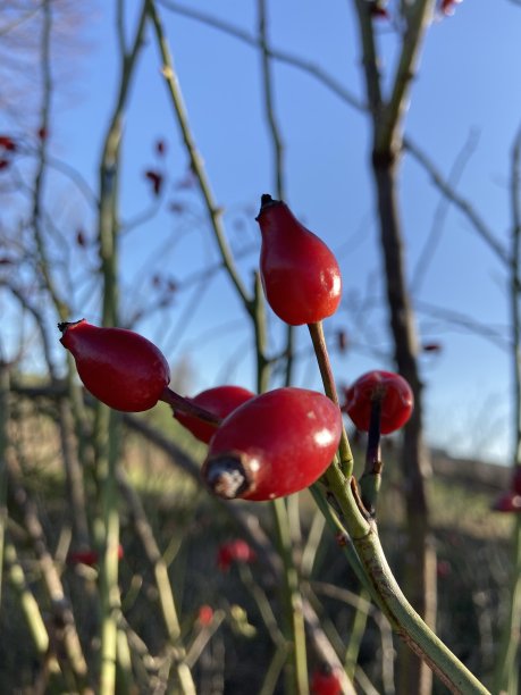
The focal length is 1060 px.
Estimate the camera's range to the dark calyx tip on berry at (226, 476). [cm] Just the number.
12.3
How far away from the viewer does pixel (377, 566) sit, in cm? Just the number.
14.7
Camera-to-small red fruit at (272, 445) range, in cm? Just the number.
12.8
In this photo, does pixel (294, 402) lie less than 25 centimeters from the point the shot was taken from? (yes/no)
yes
